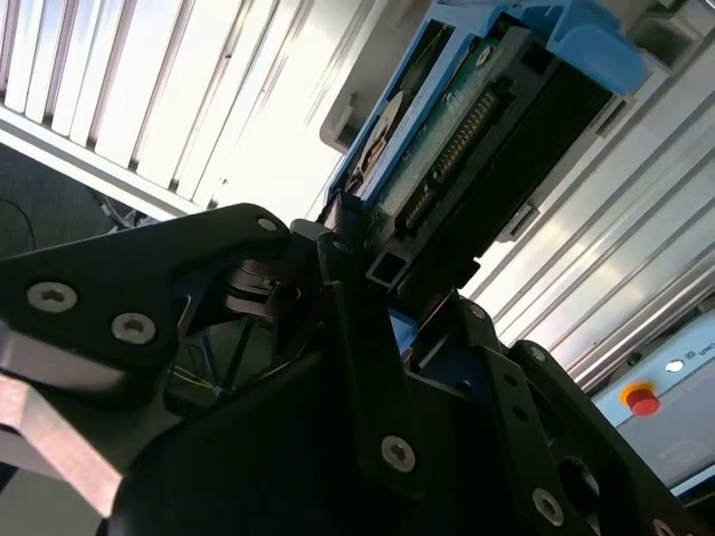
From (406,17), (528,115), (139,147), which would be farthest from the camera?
(139,147)

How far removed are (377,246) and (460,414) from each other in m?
0.052

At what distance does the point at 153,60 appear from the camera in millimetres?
363

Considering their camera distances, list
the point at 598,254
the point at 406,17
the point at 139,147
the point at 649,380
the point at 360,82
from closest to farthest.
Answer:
the point at 406,17 < the point at 360,82 < the point at 139,147 < the point at 598,254 < the point at 649,380

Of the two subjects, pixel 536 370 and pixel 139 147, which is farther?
pixel 139 147

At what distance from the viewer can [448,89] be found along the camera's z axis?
12.9 cm

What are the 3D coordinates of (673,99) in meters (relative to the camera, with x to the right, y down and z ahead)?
(0.263, -0.137, 0.362)

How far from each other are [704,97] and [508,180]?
374 millimetres

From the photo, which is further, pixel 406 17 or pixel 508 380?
pixel 406 17

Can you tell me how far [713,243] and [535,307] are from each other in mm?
177

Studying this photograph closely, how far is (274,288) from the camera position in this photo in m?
0.115

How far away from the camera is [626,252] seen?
43.8cm

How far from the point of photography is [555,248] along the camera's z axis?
1.441 ft

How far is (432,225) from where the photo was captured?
116 millimetres

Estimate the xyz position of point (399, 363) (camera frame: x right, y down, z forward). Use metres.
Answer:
(0.008, 0.019, 0.086)

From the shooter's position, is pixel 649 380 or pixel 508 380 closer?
pixel 508 380

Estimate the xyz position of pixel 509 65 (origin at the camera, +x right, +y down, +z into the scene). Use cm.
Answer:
(3.4, -4.4, 9.7)

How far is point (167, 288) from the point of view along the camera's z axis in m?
0.080

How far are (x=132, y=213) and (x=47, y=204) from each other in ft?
0.944

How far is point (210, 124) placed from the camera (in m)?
0.391

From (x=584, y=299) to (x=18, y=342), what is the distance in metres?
0.502

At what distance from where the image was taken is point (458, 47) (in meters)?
0.128

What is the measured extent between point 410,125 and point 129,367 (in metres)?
0.110
